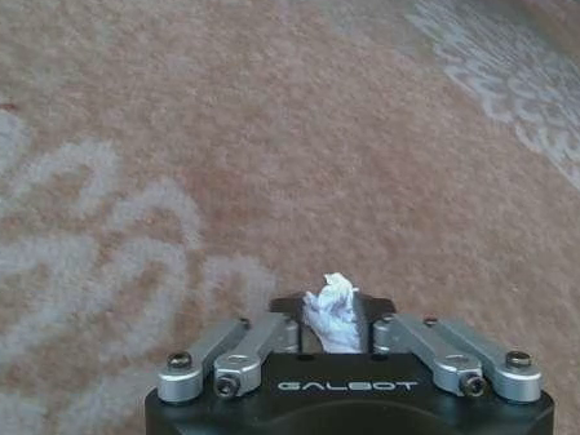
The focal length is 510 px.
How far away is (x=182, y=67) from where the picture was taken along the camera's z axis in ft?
0.97

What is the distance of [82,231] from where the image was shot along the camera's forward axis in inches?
7.89

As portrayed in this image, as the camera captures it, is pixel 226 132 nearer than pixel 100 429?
No

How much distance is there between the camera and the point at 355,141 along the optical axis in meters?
0.34

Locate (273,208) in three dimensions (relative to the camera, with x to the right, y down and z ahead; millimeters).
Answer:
(-8, -5, 258)

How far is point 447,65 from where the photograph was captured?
0.51 meters

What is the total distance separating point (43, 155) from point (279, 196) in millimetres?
112

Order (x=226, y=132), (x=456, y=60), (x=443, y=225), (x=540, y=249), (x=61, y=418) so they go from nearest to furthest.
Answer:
1. (x=61, y=418)
2. (x=226, y=132)
3. (x=443, y=225)
4. (x=540, y=249)
5. (x=456, y=60)

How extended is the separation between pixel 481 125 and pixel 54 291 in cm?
38.6

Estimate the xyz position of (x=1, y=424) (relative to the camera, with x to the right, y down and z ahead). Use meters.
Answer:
(-0.083, 0.060, 0.151)

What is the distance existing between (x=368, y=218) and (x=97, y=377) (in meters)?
0.17

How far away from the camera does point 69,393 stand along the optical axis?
164mm

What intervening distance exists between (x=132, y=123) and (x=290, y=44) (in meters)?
0.17

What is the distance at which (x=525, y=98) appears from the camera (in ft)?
1.83

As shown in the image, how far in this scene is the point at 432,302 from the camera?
26.9 cm

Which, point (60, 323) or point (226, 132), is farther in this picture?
point (226, 132)

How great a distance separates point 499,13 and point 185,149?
701mm

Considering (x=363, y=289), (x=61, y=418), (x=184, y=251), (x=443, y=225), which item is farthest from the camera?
(x=443, y=225)

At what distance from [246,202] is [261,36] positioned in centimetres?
16.7

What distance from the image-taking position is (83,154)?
22.4cm

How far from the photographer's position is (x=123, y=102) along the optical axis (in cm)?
25.5

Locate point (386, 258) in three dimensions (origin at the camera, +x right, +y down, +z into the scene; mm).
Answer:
(53, 22, 274)

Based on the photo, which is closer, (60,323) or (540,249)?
(60,323)
